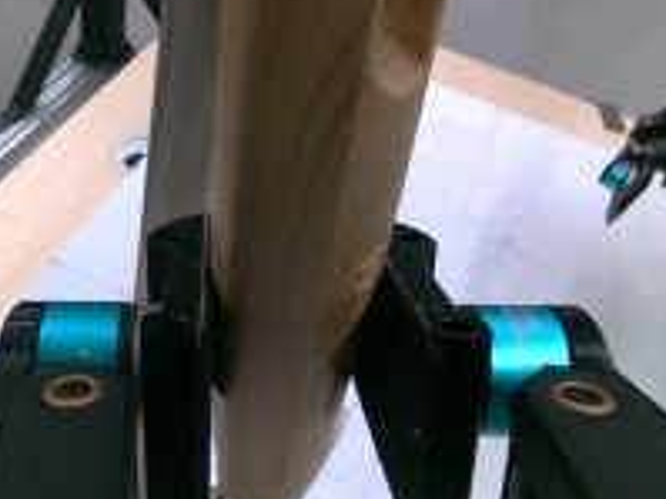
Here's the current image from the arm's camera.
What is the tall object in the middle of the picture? It is a smooth brown wooden piece that looks like a handle, with dark markings on its side.
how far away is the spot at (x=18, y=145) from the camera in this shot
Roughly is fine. The spot at (x=18, y=145) sits about 143 cm away.
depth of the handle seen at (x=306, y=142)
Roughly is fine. It's roughly 7 cm from the lens.
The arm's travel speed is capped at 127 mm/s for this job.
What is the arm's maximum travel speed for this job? 127 mm/s
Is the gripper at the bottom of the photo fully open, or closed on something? Closed on an object
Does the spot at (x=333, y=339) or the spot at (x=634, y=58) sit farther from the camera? My answer is the spot at (x=634, y=58).
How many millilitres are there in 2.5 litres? There are 2,500 millilitres in 2.5 litres.
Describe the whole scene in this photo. A black gripper with turquoise parts holds a brown wooden piece upright, close to the camera. Behind it is a white work surface with light wood edges, and a metal frame stands at the upper left. Another black and turquoise device is partly visible at the right edge.
